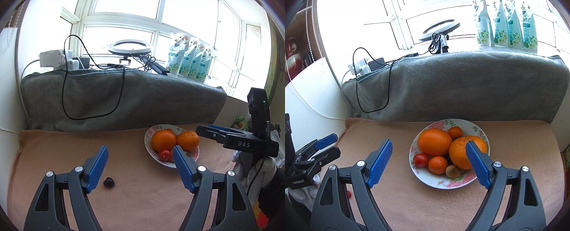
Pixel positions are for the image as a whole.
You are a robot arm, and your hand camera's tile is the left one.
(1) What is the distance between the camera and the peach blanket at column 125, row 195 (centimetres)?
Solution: Looking through the camera, the peach blanket at column 125, row 195 is about 19.3 cm away.
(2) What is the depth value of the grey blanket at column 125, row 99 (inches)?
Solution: The depth of the grey blanket at column 125, row 99 is 11.4 in.
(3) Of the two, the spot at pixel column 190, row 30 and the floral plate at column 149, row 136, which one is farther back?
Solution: Of the spot at pixel column 190, row 30 and the floral plate at column 149, row 136, the more distant from the viewpoint is the spot at pixel column 190, row 30.
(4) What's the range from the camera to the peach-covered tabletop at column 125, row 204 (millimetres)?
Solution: The z-distance from the camera to the peach-covered tabletop at column 125, row 204 is 175 mm.
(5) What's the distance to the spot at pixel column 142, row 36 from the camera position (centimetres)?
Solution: Relative to the camera, the spot at pixel column 142, row 36 sits at a depth of 84.0 cm.
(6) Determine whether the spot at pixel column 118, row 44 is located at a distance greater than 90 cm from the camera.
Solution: No.
